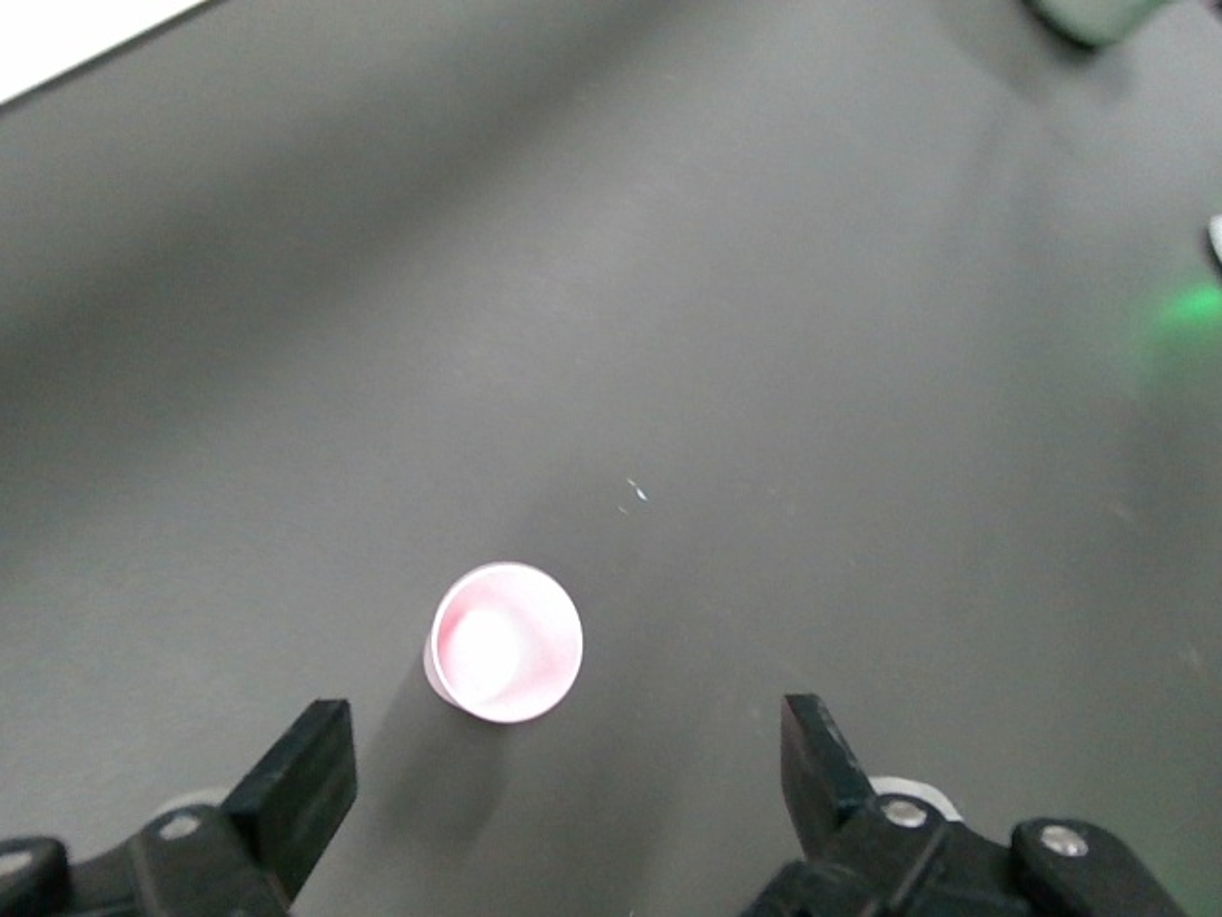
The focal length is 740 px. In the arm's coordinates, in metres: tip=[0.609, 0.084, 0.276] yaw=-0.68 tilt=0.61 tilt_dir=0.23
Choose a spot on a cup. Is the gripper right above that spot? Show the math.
Cup: at (503, 644)
Going straight down, the gripper lands at: (403, 758)
Error right in the image ~ 0.045 m
Error up in the image ~ 0.058 m
Image right, in the arm's axes = (cos(yaw), sin(yaw)) = (cos(-0.68), sin(-0.68)) = (0.778, -0.629)
Image up, in the arm's axes = (-sin(yaw), cos(yaw)) = (0.629, 0.778)
Move = error right * image right + error up * image up = 0.045 * (0.778, -0.629) + 0.058 * (0.629, 0.778) = (0.071, 0.017) m
New position = tip + move = (0.609, 0.084) + (0.071, 0.017) = (0.680, 0.101) m
Length of the move = sqrt(0.071**2 + 0.017**2) = 0.073 m
Lined up (within 0.02 m)? 0.073 >= 0.02, so no
